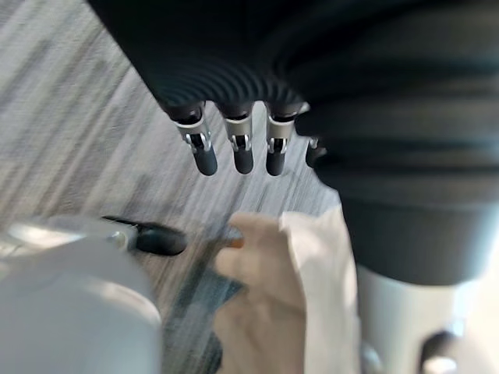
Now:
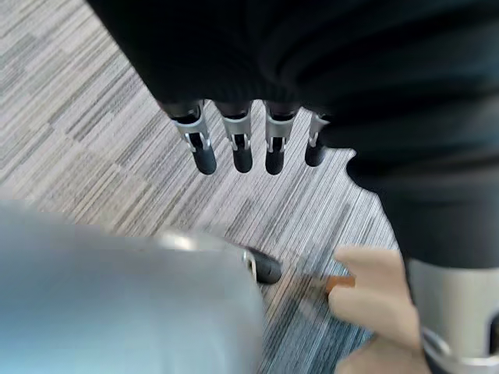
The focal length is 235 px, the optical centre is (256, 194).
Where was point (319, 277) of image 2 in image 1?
[223, 241]
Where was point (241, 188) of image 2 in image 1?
[137, 163]
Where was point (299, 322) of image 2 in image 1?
[207, 281]
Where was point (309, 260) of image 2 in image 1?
[214, 227]
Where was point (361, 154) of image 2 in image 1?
on the gripper
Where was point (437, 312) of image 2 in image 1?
moved
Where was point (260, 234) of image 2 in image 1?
[163, 208]
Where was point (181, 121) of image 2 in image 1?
on the gripper
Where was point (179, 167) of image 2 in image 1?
[57, 144]
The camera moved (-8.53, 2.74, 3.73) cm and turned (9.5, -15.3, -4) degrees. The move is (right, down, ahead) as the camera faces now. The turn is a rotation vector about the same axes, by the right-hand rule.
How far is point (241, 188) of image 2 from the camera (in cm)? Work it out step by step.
Match in image 1: (137, 163)
Lens distortion: small
Without the rotation = (137, 163) rotated by (-9.5, 15.3, 4) degrees = (210, 198)
Parallax in x = 210 - 241 = -31 px
Pixels from centre = 210 - 256 = -46 px
Depth = (focal length * move right - pixels from centre * move ahead) / parallax = (235 * (-8.53) - (-46) * 3.73) / (-31) = (-2004.55 - (-171.58)) / (-31) = -1832.97 / (-31) = 59.1 cm
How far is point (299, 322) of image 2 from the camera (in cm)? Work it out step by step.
Match in image 1: (207, 281)
Lens distortion: small
Without the rotation = (207, 281) rotated by (-9.5, 15.3, 4) degrees = (262, 324)
Parallax in x = 262 - 299 = -37 px
Pixels from centre = 262 - 256 = 6 px
Depth = (focal length * move right - pixels from centre * move ahead) / parallax = (235 * (-8.53) - 6 * 3.73) / (-37) = (-2004.55 - 22.38) / (-37) = -2026.93 / (-37) = 54.8 cm
